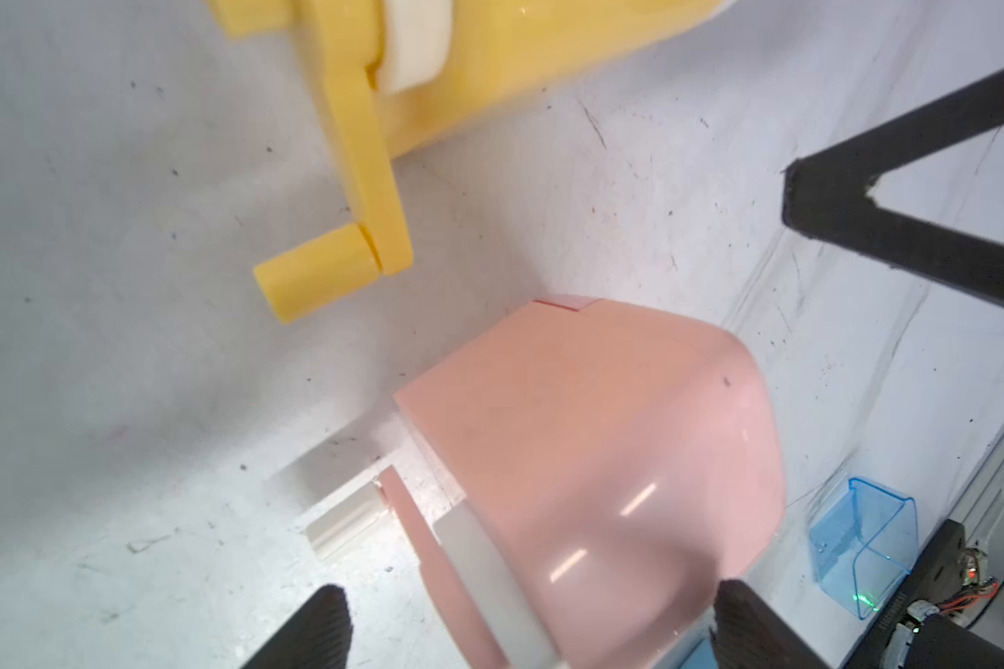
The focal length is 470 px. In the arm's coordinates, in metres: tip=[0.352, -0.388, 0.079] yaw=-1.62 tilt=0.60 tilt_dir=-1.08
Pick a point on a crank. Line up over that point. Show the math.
Crank: pixel (345, 524)
Where the gripper would land: (503, 599)
Offset right in the image: about -0.020 m
Offset up in the image: about -0.006 m, ignoring height (the point only appears above the landing spot because of the viewpoint)
Image right, in the arm's axes = (cos(yaw), sin(yaw)) = (cos(-1.62), sin(-1.62)) = (-0.049, -0.999)
Image up, in the arm's axes = (-sin(yaw), cos(yaw)) = (0.999, -0.049)
Move = offset right * image right + offset up * image up = -0.020 * (-0.049, -0.999) + (-0.006) * (0.999, -0.049) = (-0.005, 0.020) m
New position = tip + move = (0.352, -0.388) + (-0.005, 0.020) = (0.347, -0.368) m
Distance to move = sqrt((-0.005)^2 + 0.020^2) = 0.021 m
Lined up already (within 0.02 m)? 0.021 >= 0.02, so no
